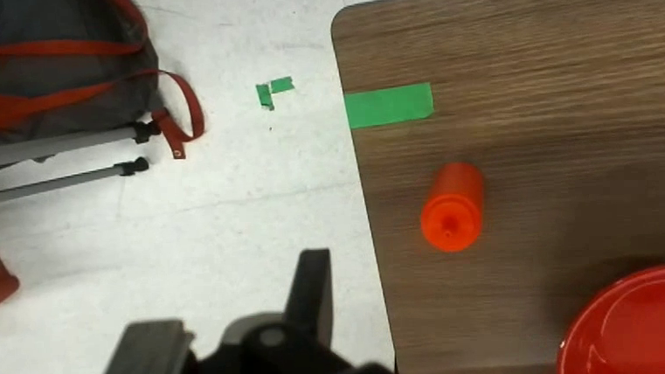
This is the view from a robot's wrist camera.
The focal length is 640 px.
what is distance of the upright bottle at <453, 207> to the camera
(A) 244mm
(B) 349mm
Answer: (B) 349mm
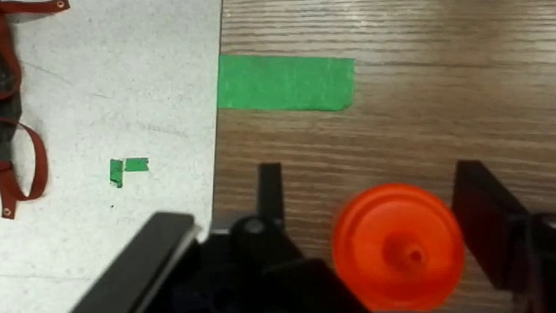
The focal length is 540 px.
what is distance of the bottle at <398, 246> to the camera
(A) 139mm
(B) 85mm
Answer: (A) 139mm
